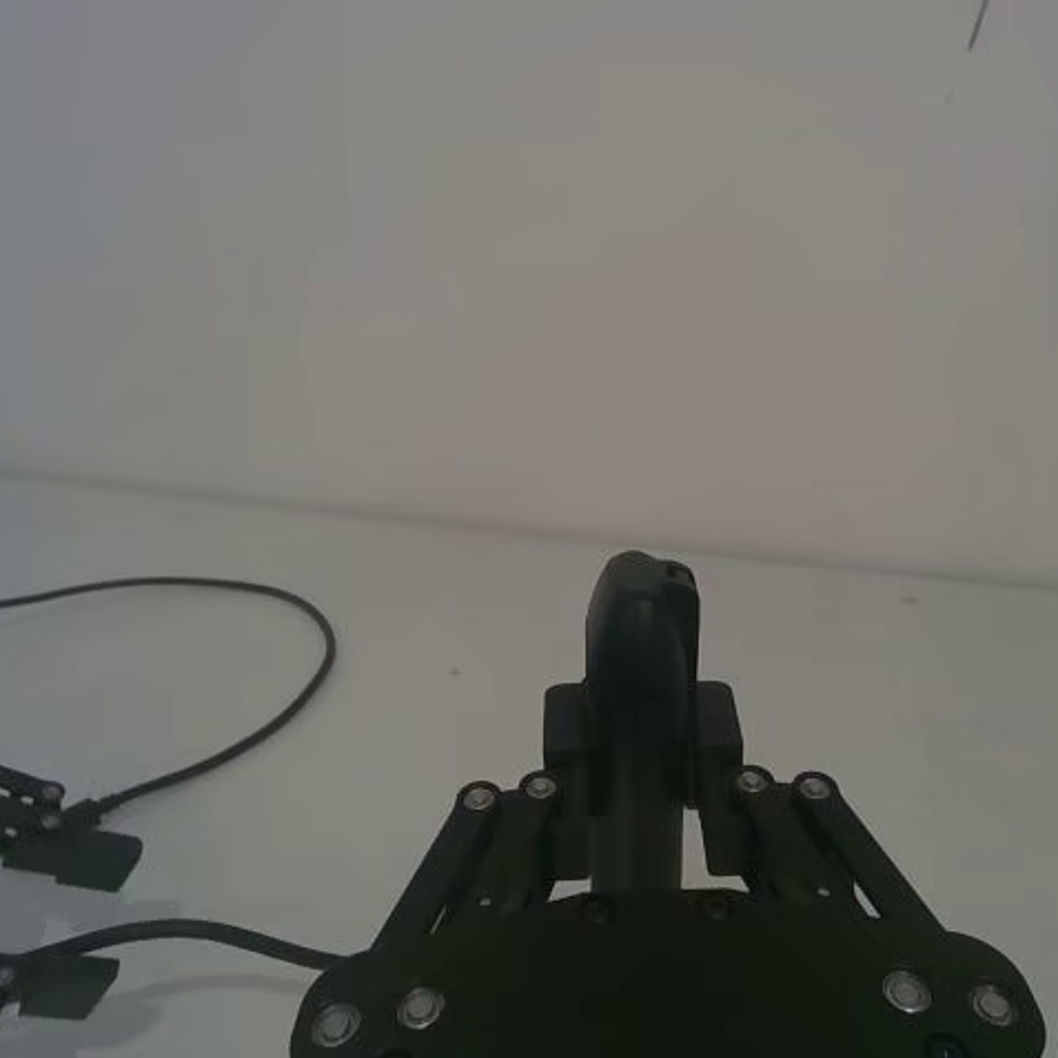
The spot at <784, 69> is 288 millimeters above the tabletop.
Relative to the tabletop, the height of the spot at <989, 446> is 84 millimeters.
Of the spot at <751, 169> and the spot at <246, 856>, the spot at <751, 169> is higher.
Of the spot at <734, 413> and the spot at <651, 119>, the spot at <651, 119> is higher.
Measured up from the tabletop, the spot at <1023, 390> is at 120 millimeters.
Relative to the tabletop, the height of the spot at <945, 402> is 110 millimeters.
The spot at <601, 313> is 150 millimeters above the tabletop.
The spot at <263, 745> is 0 millimeters above the tabletop.
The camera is 260 millimeters above the tabletop.
